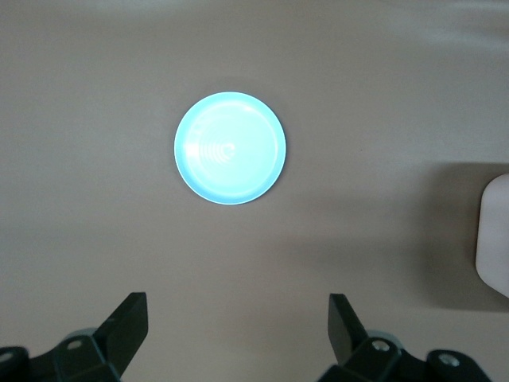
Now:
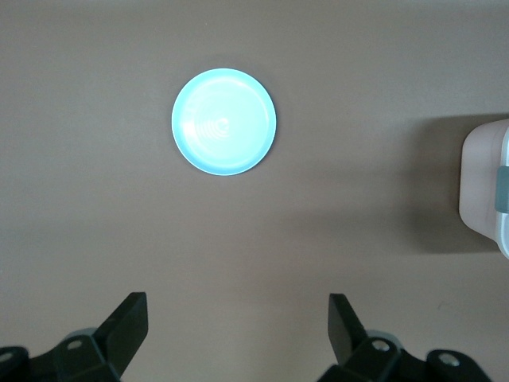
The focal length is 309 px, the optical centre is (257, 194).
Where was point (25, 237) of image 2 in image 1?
[2, 251]
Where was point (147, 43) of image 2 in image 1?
[158, 59]
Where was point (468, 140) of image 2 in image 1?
[488, 189]
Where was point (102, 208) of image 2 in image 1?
[90, 227]
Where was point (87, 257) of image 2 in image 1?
[67, 279]
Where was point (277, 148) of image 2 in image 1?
[284, 180]
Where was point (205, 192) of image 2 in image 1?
[203, 220]
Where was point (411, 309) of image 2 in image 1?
hidden
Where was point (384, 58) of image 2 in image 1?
[404, 96]
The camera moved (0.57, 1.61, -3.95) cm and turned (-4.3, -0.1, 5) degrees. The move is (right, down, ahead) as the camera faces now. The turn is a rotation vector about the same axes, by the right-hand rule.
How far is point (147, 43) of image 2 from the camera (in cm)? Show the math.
In image 1: (158, 59)
Lens distortion: small
With the camera's turn undone = (158, 59) rotated by (4.3, 0.1, -5) degrees = (142, 40)
Parallax in x = 142 - 147 = -5 px, too small to triangulate
Depth by eye ~ 54.3 cm
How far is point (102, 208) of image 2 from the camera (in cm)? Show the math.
In image 1: (90, 227)
Lens distortion: small
With the camera's turn undone = (90, 227) rotated by (4.3, 0.1, -5) degrees = (94, 218)
Parallax in y = 218 - 208 = 10 px
Pixels from centre = 218 - 194 = 24 px
Depth = (focal length * move down - pixels from centre * move ahead) / parallax = (309 * 1.61 - 24 * (-3.95)) / 10 = (497.49 - (-94.8)) / 10 = 592.29 / 10 = 59.2 cm
